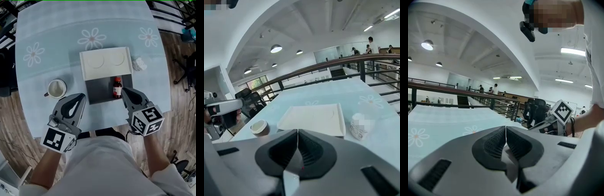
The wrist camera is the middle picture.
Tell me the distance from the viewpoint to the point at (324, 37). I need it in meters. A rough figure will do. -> 4.11
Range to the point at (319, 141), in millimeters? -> 69
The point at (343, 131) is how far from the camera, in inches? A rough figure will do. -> 6
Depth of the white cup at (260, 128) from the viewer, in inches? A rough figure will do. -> 11
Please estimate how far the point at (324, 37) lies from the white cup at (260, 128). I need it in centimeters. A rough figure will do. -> 665
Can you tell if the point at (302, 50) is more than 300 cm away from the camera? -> yep
